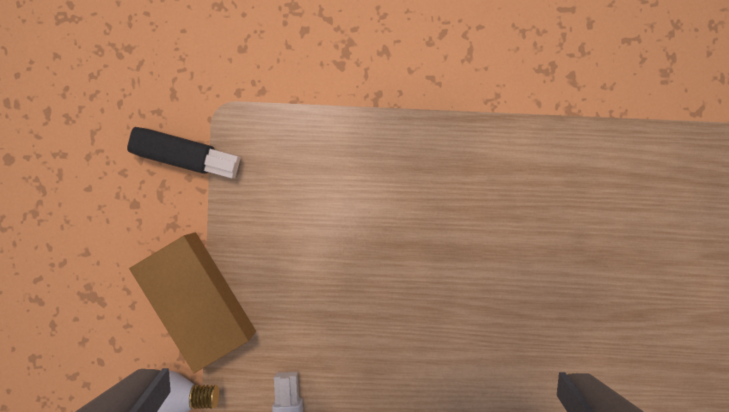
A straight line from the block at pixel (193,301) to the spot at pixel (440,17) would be 195 millimetres long.
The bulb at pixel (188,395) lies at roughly 249 millimetres from the camera.
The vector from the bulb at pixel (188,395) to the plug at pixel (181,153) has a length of 123 millimetres.
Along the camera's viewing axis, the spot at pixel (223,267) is 265 millimetres out.
